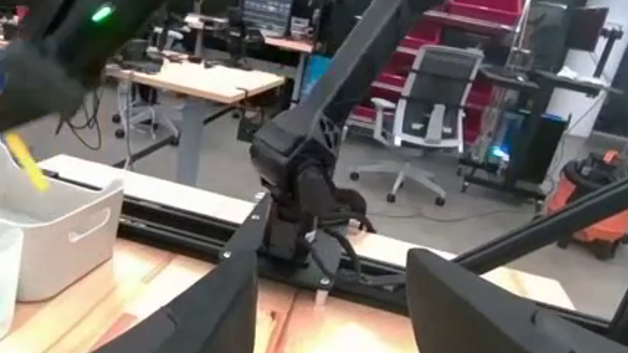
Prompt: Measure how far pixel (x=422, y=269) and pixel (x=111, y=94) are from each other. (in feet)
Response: about 11.5 ft

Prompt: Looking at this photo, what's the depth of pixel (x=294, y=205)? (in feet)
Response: about 1.6 ft

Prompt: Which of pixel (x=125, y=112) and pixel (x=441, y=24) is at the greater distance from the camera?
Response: pixel (x=441, y=24)

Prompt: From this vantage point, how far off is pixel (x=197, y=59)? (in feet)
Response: about 7.3 ft

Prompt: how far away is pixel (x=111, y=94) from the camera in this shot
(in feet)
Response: about 10.6 ft

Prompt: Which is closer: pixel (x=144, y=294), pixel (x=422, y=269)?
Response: pixel (x=422, y=269)

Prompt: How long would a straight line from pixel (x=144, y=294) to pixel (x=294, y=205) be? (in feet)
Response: about 0.6 ft

